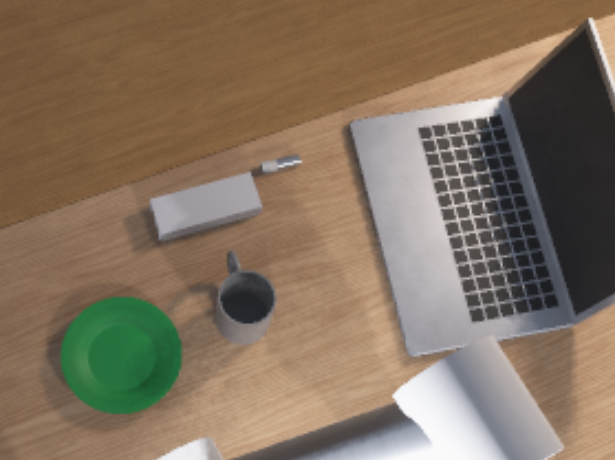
Is the plate at pixel <122, 355> nearer than 0.7m to the camera or not? -> no
Please report the distance between the lens and pixel <395, 69>. Report lengths in m. Reply in plain English. -> Pixel <395, 69> lies at roughly 2.63m from the camera.
If I'm looking through this camera, how far away is the laptop at pixel <512, 205>? Report lengths in m. Reply in plain English. -> The photo places the laptop at pixel <512, 205> at a depth of 1.61m.
the depth at the block at pixel <206, 205>? Report lengths in m. Reply in plain English. -> In this image, the depth of the block at pixel <206, 205> is roughly 1.55m.
